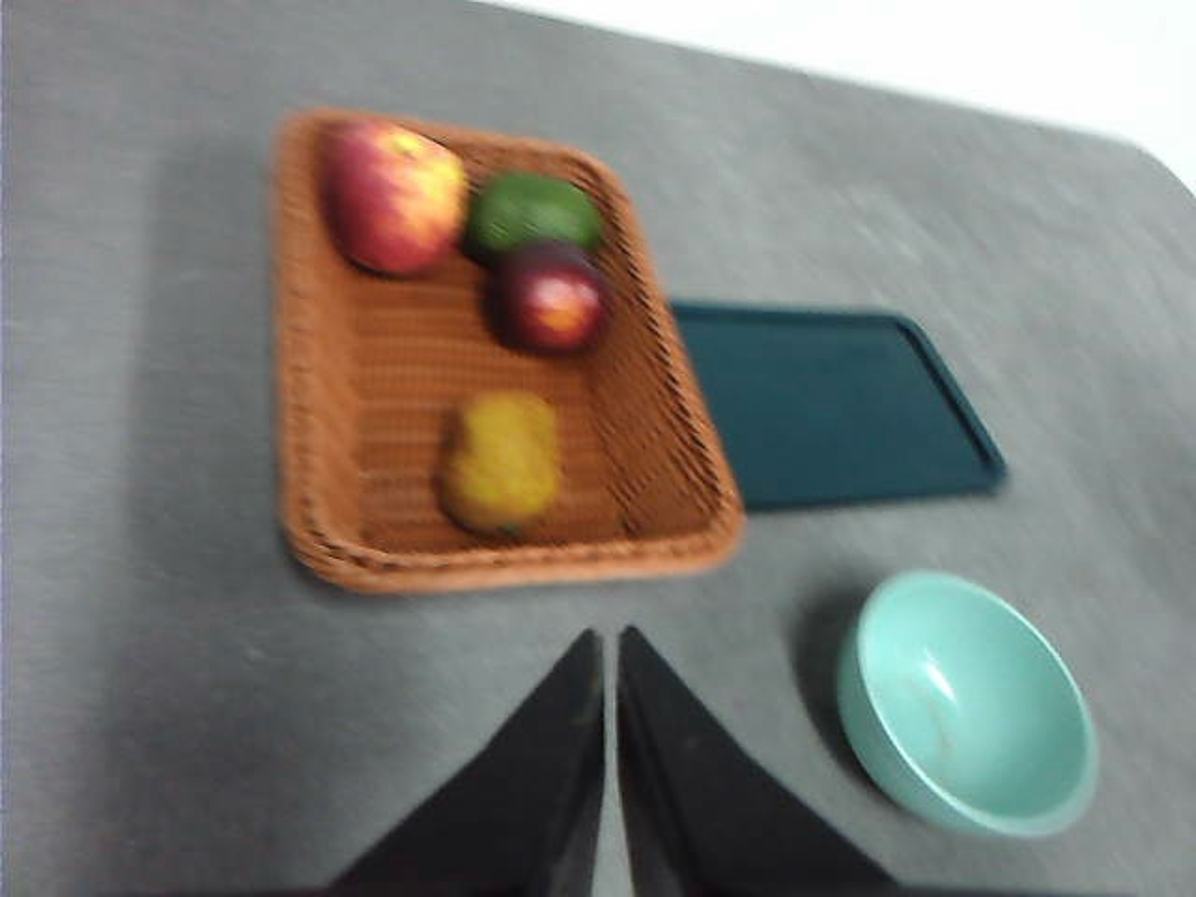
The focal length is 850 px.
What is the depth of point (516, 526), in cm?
38.5
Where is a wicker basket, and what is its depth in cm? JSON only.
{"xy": [357, 413], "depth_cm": 41.2}
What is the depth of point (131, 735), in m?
0.309
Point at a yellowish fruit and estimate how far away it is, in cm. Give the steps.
Position in the image: (501, 462)
Edges: (499, 531), (507, 391)
Apparent size = sqrt((507 - 499)**2 + (531 - 391)**2) = 140 px
Physical size ~ 6.4 cm
Distance = focal length * physical size / apparent size = 850 * 6.4 / 140 = 38.9 cm
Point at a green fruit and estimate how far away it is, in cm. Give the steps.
Position in the image: (533, 213)
Edges: (468, 220), (594, 206)
Apparent size = sqrt((594 - 468)**2 + (220 - 206)**2) = 127 px
Physical size ~ 7.2 cm
Distance = focal length * physical size / apparent size = 850 * 7.2 / 127 = 48.2 cm
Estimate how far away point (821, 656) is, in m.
0.436
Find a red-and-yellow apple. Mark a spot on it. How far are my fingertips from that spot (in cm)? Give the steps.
Where the fingertips would meet: pixel (618, 653), depth ~ 12.3 cm
Red-and-yellow apple: pixel (395, 197), depth ~ 43.1 cm
Ahead = object depth - fingertip depth = 43.1 - 12.3 = 30.8 cm
Right of the fingertips ~ -11.1 cm
Down from the fingertips ~ -15.8 cm
Distance = sqrt(ahead**2 + right**2 + down**2) = sqrt(30.8**2 + (-11.1)**2 + (-15.8)**2) = 36.4 cm
